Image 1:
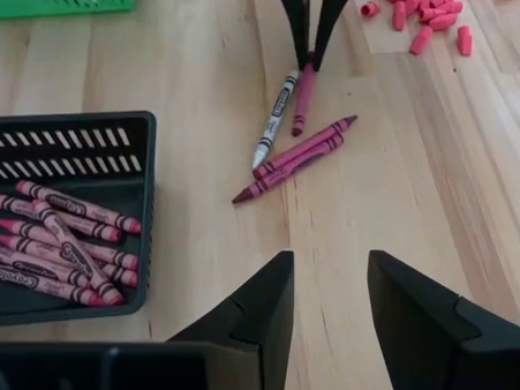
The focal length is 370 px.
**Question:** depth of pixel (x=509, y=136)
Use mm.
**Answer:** About 274 mm

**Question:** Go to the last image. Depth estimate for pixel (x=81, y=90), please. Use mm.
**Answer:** About 296 mm

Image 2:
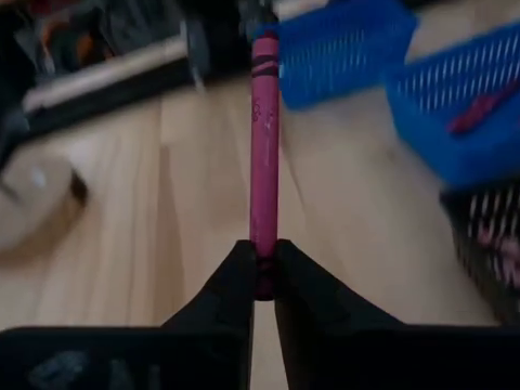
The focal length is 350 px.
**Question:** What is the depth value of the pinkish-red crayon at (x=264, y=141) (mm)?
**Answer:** About 98 mm

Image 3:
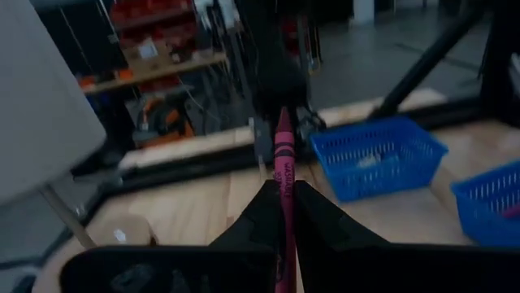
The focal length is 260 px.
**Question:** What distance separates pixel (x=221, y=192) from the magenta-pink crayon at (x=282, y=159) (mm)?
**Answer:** About 353 mm

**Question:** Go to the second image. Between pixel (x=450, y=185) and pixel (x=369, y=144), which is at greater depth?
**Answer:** Pixel (x=369, y=144)

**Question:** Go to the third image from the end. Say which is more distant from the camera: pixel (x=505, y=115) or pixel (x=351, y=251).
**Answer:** Pixel (x=505, y=115)

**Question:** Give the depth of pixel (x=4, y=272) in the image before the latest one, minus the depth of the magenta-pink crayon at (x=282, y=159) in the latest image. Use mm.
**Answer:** 236 mm

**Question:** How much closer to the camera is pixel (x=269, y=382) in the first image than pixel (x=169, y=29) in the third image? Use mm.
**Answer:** 3347 mm

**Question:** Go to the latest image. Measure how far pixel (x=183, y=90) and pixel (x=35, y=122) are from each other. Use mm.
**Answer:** About 3175 mm

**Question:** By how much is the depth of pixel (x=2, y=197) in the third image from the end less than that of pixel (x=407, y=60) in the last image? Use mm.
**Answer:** 2989 mm

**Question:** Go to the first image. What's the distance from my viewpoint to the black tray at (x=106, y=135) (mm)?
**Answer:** About 230 mm

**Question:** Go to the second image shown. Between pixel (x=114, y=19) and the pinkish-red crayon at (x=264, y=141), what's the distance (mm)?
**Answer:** About 3204 mm

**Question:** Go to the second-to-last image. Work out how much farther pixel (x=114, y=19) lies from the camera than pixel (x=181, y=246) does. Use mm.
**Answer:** About 2420 mm

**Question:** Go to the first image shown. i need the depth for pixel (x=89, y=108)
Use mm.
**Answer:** About 289 mm

